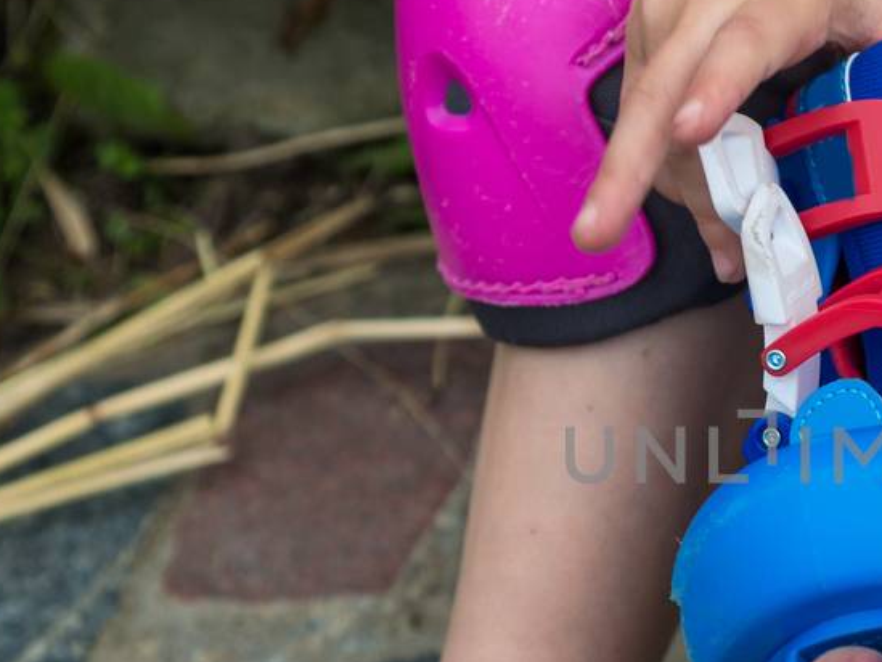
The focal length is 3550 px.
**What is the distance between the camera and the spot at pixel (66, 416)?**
That's 118.0cm.

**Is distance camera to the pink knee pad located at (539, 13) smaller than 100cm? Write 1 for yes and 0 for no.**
1

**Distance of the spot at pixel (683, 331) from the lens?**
About 89.1cm.

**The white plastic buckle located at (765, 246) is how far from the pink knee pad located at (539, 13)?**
About 10.1cm.

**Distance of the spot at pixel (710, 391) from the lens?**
I'd estimate 90.0cm.

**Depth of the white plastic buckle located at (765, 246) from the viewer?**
About 78.6cm from the camera.

